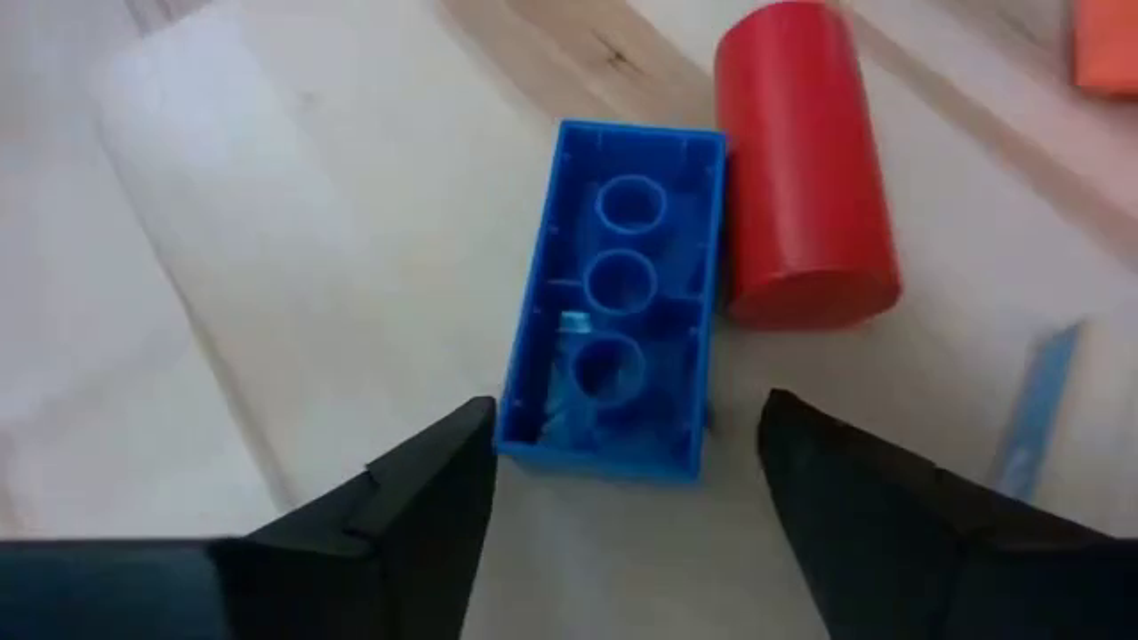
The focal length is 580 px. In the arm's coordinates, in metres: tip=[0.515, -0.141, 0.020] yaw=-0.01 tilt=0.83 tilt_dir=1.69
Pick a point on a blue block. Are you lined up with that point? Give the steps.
Blue block: pixel (619, 304)
Spot straight below the gripper: (627, 426)
Error right in the image ≈ 0.001 m
Error up in the image ≈ 0.017 m
Image right, in the arm's axes = (cos(yaw), sin(yaw)) = (cos(-0.01), sin(-0.01)) = (1.000, -0.010)
Image up, in the arm's axes = (-sin(yaw), cos(yaw)) = (0.010, 1.000)
Move = error right × image right + error up × image up = 0.001 × (1.000, -0.010) + 0.017 × (0.010, 1.000) = (0.001, 0.017) m
New position = tip + move = (0.515, -0.141) + (0.001, 0.017) = (0.516, -0.124) m
Distance to move = √(0.001² + 0.017²) = 0.017 m
Lined up (within 0.02 m)? 0.017 < 0.02, so yes
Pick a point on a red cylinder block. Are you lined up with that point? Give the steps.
Red cylinder block: pixel (804, 164)
Spot straight below the gripper: (627, 426)
Error right in the image ≈ 0.035 m
Error up in the image ≈ 0.037 m
Image right, in the arm's axes = (cos(yaw), sin(yaw)) = (cos(-0.01), sin(-0.01)) = (1.000, -0.010)
Image up, in the arm's axes = (-sin(yaw), cos(yaw)) = (0.010, 1.000)
Move = error right × image right + error up × image up = 0.035 × (1.000, -0.010) + 0.037 × (0.010, 1.000) = (0.035, 0.037) m
New position = tip + move = (0.515, -0.141) + (0.035, 0.037) = (0.550, -0.104) m
Distance to move = √(0.035² + 0.037²) = 0.051 m
Lined up (within 0.02 m)? 0.051 ≥ 0.02, so no
